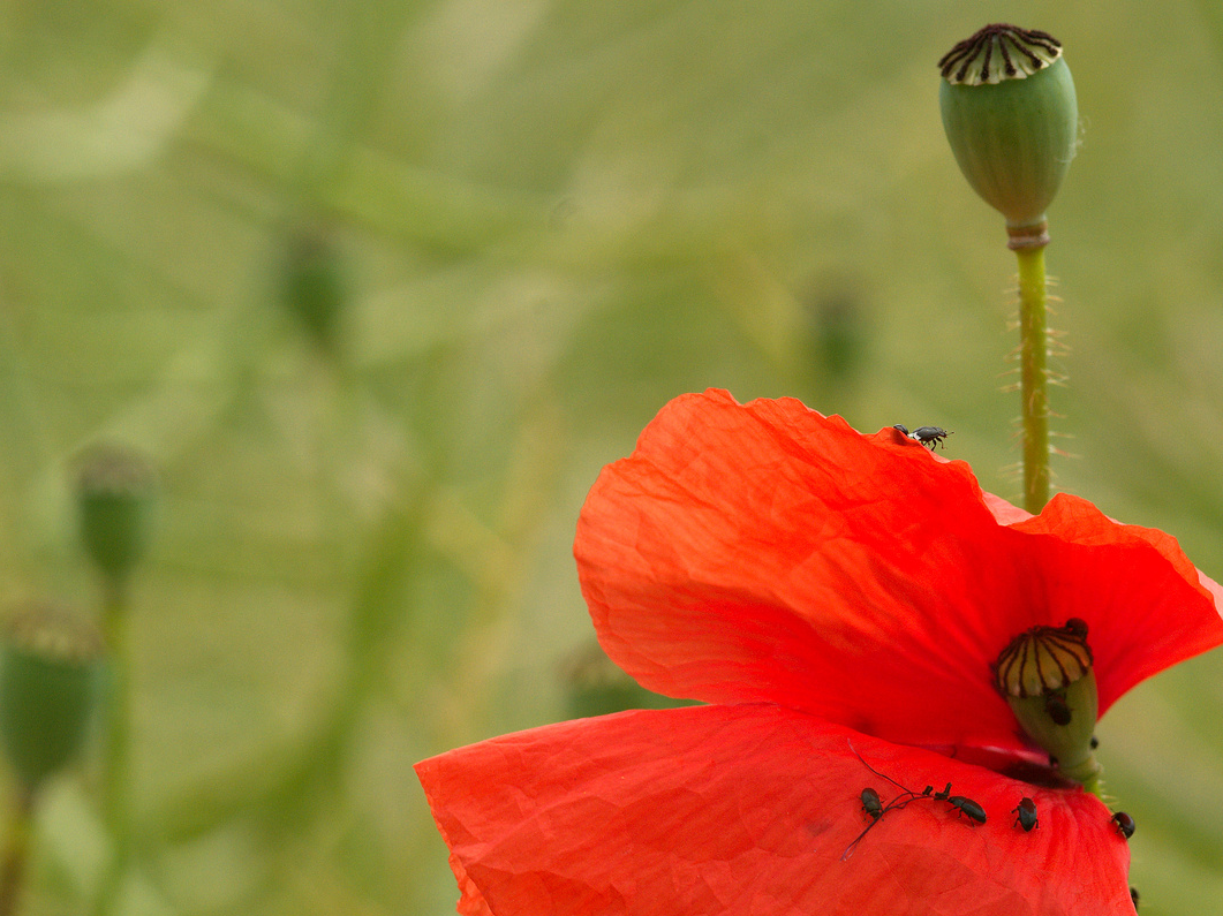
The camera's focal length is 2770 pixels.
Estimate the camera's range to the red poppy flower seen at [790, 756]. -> 18.8 cm or so.
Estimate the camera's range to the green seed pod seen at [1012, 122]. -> 19.1 cm or so.
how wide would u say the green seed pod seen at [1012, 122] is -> 0.9 cm
